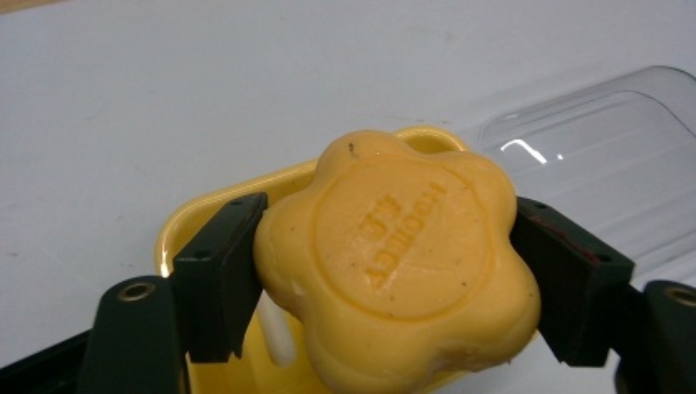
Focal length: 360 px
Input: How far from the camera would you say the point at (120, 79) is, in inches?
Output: About 8.2 in.
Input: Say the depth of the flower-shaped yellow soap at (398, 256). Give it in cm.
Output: Around 6.7 cm.
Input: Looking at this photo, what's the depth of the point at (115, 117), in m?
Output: The camera is 0.196 m from the point at (115, 117).
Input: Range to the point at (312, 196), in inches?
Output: The point at (312, 196) sits about 3.0 in away.
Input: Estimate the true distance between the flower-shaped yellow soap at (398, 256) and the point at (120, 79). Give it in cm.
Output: roughly 21.6 cm
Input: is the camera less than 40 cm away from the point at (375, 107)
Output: yes
